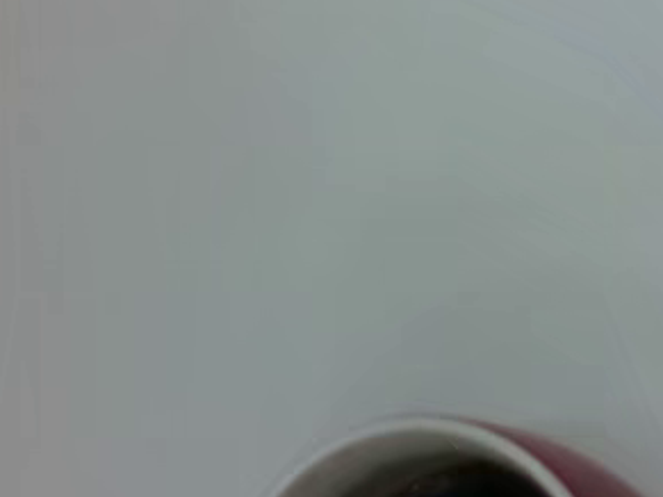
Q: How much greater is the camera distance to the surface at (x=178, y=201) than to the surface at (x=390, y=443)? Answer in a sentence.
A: The surface at (x=178, y=201) is 13.6 cm farther back.
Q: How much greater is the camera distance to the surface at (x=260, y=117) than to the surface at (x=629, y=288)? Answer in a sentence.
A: The surface at (x=260, y=117) is 6.3 cm farther back.
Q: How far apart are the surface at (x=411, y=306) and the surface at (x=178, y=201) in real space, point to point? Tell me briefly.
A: approx 8.3 cm
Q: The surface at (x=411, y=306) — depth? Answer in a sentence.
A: Its depth is about 36.2 cm.
